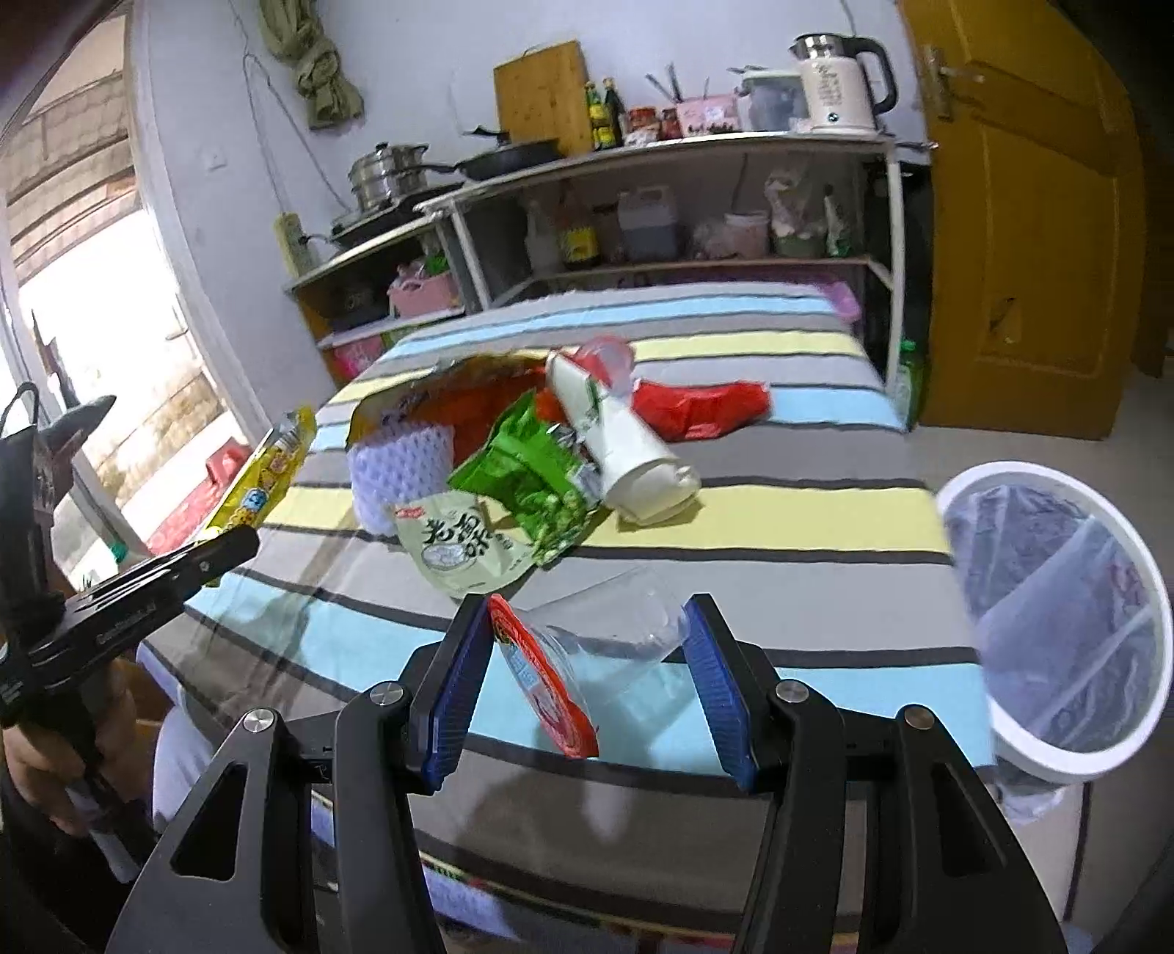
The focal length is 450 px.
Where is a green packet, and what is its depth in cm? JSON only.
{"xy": [527, 463], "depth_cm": 20.7}
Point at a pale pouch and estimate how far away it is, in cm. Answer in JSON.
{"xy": [462, 547], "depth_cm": 21.8}
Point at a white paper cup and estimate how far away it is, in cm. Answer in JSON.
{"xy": [623, 447], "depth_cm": 19.4}
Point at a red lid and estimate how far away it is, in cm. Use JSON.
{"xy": [542, 676], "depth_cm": 9.4}
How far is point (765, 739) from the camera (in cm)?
6.6
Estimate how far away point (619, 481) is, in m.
0.193
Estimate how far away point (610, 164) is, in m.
0.840
